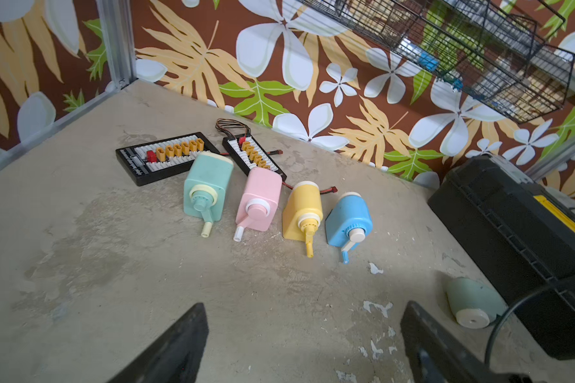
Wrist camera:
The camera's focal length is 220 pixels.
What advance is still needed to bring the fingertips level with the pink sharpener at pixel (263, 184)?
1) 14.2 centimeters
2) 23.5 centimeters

2

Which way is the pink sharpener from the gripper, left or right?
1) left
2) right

1

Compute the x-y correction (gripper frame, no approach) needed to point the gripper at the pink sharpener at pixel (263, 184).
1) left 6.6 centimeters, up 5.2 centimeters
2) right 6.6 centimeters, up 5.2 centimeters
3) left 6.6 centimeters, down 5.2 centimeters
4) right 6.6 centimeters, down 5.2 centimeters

3

